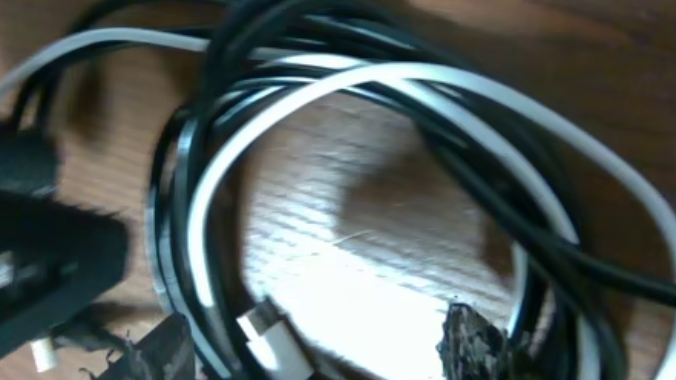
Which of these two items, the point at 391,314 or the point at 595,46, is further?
the point at 391,314

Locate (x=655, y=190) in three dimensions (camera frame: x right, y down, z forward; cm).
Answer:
(6.0, 0.0, 9.7)

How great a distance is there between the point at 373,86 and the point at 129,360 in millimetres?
67

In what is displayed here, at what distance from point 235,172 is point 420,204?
0.050 metres

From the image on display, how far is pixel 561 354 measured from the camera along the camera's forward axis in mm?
104

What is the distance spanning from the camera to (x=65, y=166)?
0.505ft

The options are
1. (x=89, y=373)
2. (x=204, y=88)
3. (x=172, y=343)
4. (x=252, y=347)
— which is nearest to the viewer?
(x=172, y=343)

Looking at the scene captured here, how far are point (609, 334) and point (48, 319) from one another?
0.110m

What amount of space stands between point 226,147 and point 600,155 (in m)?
0.077

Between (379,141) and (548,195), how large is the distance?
0.038 metres

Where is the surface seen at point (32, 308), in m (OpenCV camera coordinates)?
(-0.058, 0.023, 0.091)

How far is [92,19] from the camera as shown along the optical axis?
0.453 feet

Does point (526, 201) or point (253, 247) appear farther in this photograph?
point (253, 247)

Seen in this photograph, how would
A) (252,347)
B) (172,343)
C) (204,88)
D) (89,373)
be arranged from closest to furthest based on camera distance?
1. (172,343)
2. (204,88)
3. (252,347)
4. (89,373)

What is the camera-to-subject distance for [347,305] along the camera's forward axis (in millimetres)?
127

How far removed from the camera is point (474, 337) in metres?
0.084

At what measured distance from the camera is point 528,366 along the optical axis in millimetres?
72

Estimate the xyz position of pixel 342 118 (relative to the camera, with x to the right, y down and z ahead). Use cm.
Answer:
(0.1, -1.7, 11.8)

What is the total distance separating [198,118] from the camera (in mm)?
111

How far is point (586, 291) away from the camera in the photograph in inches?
3.87

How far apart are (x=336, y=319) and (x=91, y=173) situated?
8.8 centimetres

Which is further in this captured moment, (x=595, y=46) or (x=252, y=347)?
(x=252, y=347)

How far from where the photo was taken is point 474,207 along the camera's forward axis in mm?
111
